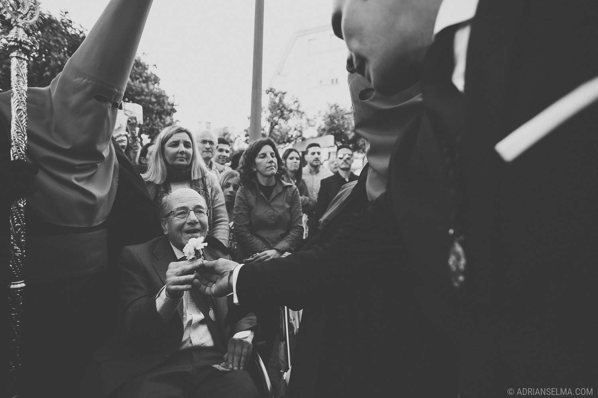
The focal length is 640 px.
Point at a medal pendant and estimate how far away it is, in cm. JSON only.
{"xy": [457, 262], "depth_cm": 96.9}
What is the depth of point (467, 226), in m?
0.96
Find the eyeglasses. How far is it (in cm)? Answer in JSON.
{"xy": [186, 212], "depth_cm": 200.7}
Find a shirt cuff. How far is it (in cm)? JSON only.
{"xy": [235, 283], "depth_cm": 136.6}
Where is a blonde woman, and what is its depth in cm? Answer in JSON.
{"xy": [186, 175], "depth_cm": 254.3}
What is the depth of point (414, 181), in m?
1.02
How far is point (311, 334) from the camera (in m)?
1.31
